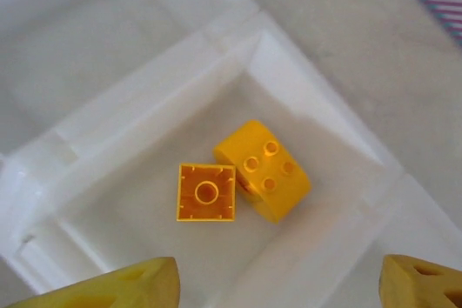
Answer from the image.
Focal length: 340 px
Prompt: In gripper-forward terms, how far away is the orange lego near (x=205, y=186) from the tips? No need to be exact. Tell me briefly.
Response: 10 cm.

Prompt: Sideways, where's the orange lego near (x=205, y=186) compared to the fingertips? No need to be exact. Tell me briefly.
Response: Something like 4 cm to the left.

